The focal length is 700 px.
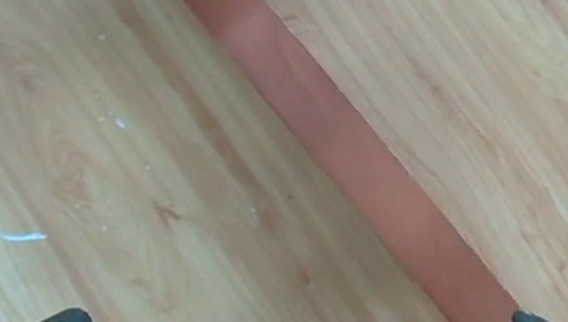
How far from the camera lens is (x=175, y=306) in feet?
1.609

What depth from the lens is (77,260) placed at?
49.1cm

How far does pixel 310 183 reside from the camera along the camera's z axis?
1.763 feet

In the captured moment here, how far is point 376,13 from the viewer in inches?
23.39

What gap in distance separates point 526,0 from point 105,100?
37.1 cm

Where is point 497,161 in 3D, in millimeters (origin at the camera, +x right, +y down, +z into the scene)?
(176, 0, 569)

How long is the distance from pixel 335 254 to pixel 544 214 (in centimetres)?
18.1

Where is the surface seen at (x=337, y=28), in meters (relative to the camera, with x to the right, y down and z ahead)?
(0.045, -0.106, 0.584)

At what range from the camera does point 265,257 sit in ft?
1.681

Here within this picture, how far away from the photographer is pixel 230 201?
0.522 meters

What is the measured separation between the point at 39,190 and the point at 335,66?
24.4 centimetres

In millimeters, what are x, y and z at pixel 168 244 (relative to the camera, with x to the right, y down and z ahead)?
(-81, 60, 505)

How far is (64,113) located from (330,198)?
8.03 inches

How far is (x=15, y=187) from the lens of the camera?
50.1cm

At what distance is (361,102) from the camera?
565 millimetres

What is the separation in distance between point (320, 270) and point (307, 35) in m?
0.191

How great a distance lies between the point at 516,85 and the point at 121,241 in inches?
13.72

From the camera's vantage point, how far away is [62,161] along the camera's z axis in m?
0.512
